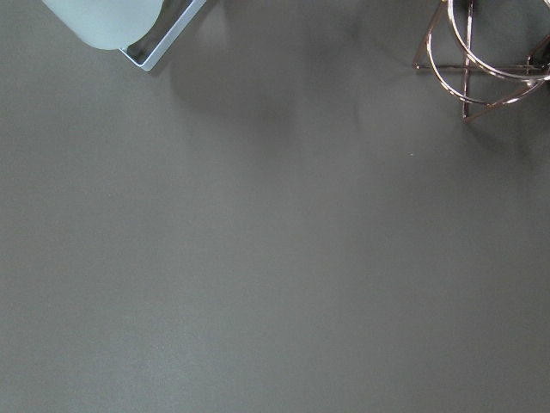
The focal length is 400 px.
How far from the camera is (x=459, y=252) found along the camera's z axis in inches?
13.24

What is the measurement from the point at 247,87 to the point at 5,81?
0.255m

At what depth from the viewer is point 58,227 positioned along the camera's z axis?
39.9cm

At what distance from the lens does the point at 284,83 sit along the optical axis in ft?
1.177

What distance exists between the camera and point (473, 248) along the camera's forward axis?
0.334 meters

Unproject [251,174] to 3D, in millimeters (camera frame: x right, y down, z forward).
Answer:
(-22, -32, 365)

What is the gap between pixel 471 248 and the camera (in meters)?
0.335

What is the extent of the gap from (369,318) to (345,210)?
0.318ft

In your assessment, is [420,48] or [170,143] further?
[170,143]

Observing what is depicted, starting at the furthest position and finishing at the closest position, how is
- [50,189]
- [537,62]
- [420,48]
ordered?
1. [50,189]
2. [537,62]
3. [420,48]

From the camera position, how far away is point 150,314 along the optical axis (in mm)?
384

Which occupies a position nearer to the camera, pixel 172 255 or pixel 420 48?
pixel 420 48

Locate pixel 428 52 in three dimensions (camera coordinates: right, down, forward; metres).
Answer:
(0.108, -0.110, 0.281)

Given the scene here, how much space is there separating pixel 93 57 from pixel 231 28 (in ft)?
0.462

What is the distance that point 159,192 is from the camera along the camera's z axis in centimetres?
38.1

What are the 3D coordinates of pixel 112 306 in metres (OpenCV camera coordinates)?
(-0.160, 0.096, 0.391)

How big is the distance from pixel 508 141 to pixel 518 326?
153 mm

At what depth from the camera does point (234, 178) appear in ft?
1.207

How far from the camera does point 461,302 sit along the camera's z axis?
0.337m

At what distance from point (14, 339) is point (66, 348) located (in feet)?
0.200

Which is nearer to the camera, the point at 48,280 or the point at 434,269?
the point at 434,269

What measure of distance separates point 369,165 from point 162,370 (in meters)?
0.272

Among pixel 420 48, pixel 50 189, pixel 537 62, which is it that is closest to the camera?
pixel 420 48
